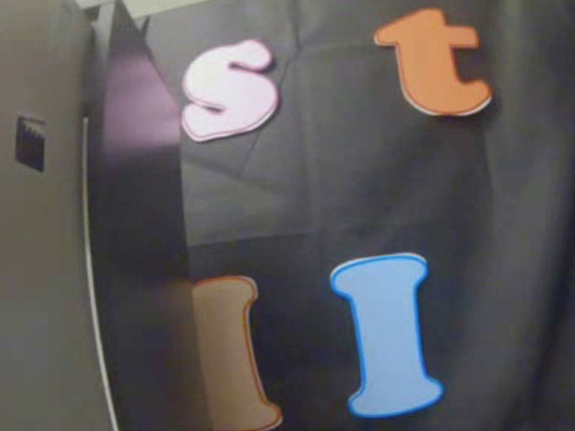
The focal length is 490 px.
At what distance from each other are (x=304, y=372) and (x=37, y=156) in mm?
591

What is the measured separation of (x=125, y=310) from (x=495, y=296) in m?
0.554

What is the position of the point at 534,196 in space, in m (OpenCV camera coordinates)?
(0.382, -0.049, 0.697)

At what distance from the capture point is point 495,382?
0.668 metres

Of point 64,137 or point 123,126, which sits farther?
point 123,126

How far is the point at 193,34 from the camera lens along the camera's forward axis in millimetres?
894

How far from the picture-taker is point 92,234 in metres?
0.353

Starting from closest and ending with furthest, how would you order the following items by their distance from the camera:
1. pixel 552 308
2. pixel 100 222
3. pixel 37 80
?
pixel 37 80 → pixel 100 222 → pixel 552 308

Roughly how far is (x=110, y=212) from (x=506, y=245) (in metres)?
0.583

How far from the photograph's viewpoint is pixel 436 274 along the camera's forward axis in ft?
2.389

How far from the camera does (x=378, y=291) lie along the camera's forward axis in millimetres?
737

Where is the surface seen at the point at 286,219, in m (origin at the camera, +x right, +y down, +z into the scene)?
(-0.002, 0.007, 0.785)

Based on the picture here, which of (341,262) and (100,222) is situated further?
(341,262)

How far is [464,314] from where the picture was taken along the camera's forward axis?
712mm

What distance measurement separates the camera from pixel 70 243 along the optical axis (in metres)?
0.332

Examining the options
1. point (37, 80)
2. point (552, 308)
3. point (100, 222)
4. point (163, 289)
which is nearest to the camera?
point (37, 80)

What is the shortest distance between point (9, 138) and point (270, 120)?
58.8cm

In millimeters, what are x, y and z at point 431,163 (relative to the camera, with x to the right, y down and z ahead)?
(229, -102, 760)

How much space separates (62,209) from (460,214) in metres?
0.596

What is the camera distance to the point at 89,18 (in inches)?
15.04

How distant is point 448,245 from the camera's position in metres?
0.733

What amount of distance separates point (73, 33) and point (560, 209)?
69.8 centimetres

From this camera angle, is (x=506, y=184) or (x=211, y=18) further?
(x=211, y=18)
